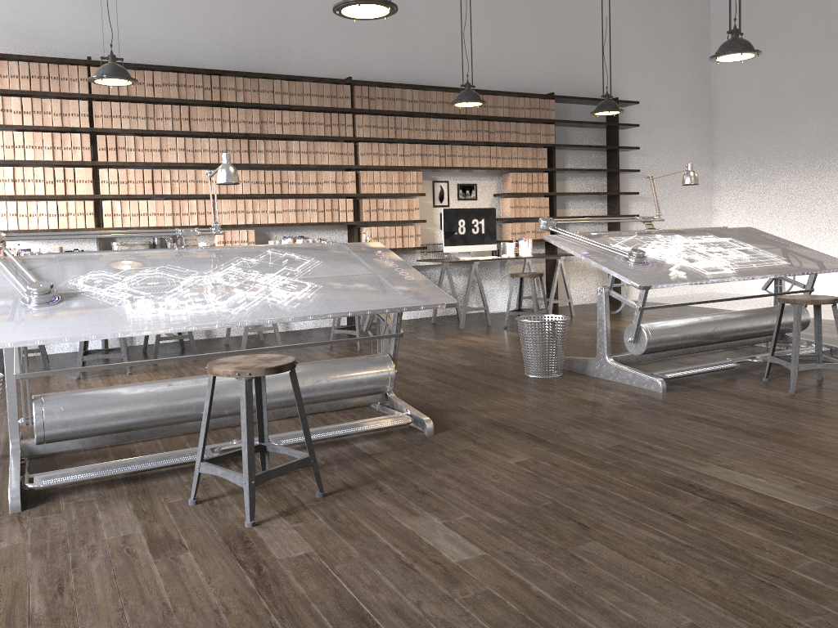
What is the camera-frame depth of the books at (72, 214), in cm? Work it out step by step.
Opposite edges: (71, 200), (73, 228)
Real size parallel to the image plane ≈ 23.1 cm
Size in pixels = sqrt((73 - 71)^2 + (228 - 200)^2) = 28 px
Focal length ≈ 720 px
Distance from the camera = focal length * real size / size in pixels = 720 * 23.1 / 28 = 594.0 cm
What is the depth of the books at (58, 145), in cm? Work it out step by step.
Opposite edges: (56, 132), (58, 161)
Real size parallel to the image plane ≈ 23.4 cm
Size in pixels = sqrt((58 - 56)^2 + (161 - 132)^2) = 29 px
Distance from the camera = focal length * real size / size in pixels = 720 * 23.4 / 29 = 581.0 cm
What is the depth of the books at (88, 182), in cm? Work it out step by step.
Opposite edges: (87, 167), (88, 194)
Real size parallel to the image plane ≈ 22.3 cm
Size in pixels = sqrt((88 - 87)^2 + (194 - 167)^2) = 27 px
Distance from the camera = focal length * real size / size in pixels = 720 * 22.3 / 27 = 594.7 cm
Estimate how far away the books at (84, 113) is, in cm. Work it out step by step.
Opposite edges: (83, 100), (84, 127)
Real size parallel to the image plane ≈ 22.3 cm
Size in pixels = sqrt((84 - 83)^2 + (127 - 100)^2) = 27 px
Distance from the camera = focal length * real size / size in pixels = 720 * 22.3 / 27 = 594.7 cm
